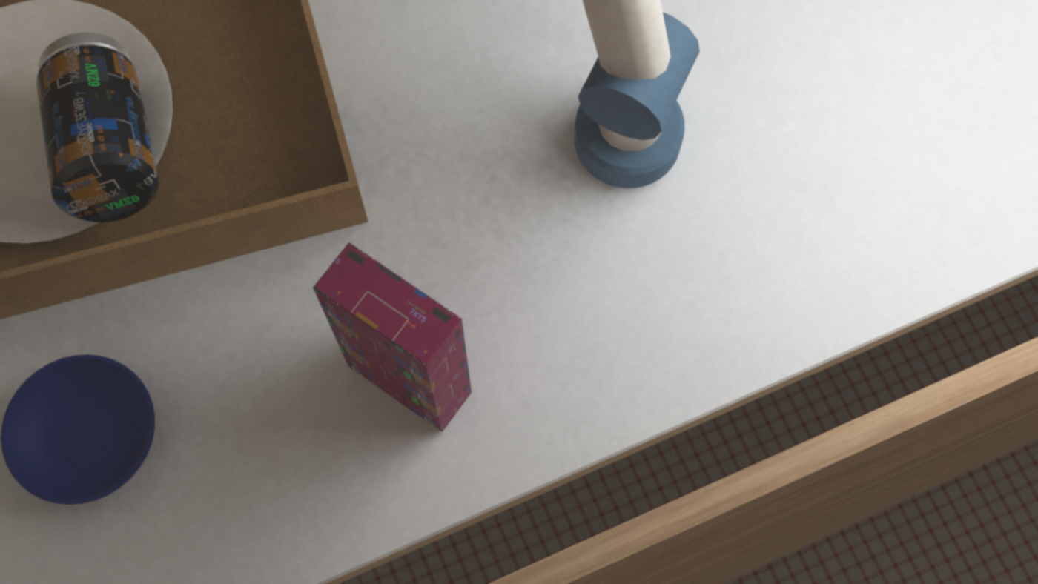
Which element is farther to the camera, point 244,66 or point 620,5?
point 244,66

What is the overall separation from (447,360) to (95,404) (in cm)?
31.4

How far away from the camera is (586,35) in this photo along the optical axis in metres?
1.137

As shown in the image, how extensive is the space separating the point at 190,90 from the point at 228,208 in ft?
0.376

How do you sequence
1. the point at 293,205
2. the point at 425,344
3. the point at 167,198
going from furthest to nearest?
the point at 167,198, the point at 293,205, the point at 425,344

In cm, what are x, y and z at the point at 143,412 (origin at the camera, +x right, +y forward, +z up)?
(-28.6, 101.3, -9.2)

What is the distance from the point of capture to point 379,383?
1.014m

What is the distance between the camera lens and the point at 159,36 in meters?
1.133

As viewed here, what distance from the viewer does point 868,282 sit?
1.064m

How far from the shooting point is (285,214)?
3.353 ft

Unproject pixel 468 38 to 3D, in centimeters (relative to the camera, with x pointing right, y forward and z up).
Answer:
(-4.3, 113.6, 21.7)

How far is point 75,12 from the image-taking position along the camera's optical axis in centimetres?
111.8

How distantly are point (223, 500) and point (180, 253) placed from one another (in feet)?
0.637

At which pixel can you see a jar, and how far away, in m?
(95, 129), 0.989 m

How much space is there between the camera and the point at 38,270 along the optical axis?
0.991m

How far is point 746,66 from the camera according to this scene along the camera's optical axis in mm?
1127

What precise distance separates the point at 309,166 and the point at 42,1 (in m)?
0.269

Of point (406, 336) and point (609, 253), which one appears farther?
point (609, 253)
